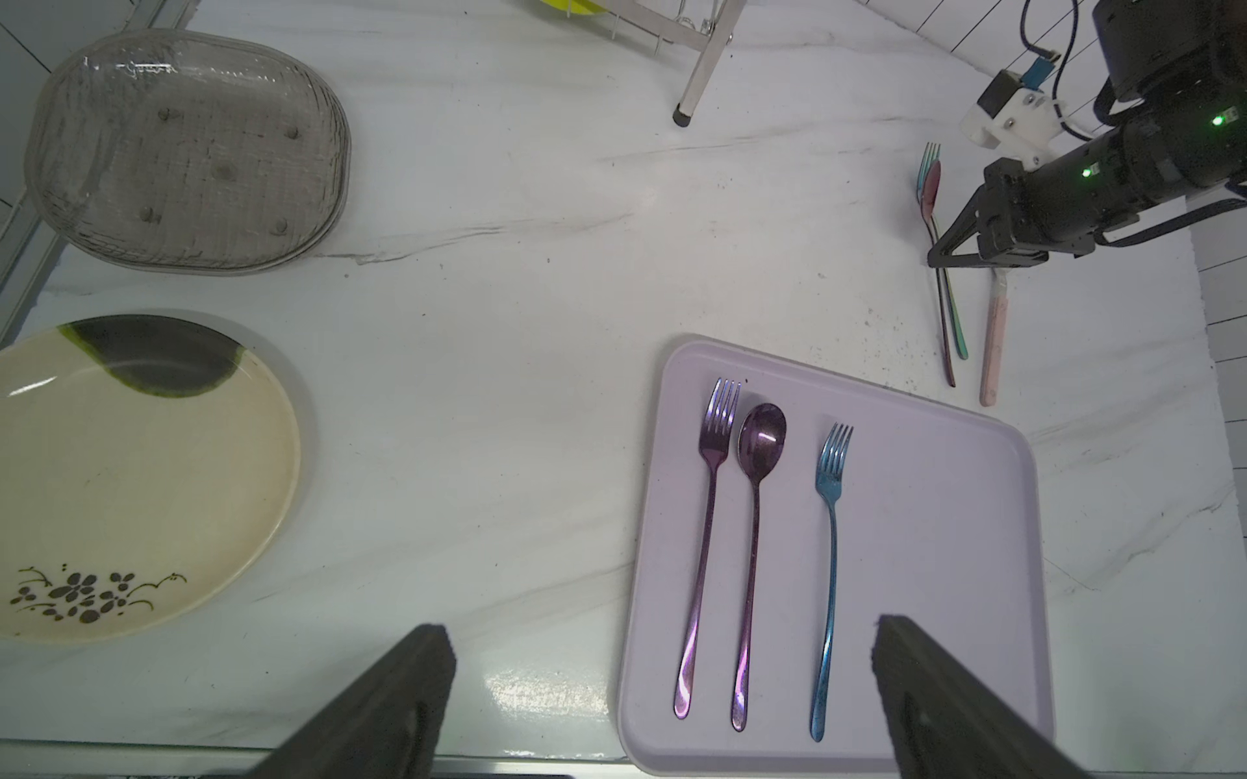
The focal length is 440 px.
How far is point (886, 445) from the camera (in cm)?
38.0
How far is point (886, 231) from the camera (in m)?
0.430
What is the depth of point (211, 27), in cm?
28.1
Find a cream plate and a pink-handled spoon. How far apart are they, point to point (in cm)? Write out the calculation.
Cream plate: at (135, 472), depth ≈ 22.7 cm
Pink-handled spoon: at (992, 345), depth ≈ 44.0 cm
Difference in the image plane ≈ 62.6 cm
Depth difference = 44.0 - 22.7 = 21.3 cm
Total distance = √(difference in the image plane² + depth difference²) = √(62.6² + 21.3²) = 66.1 cm
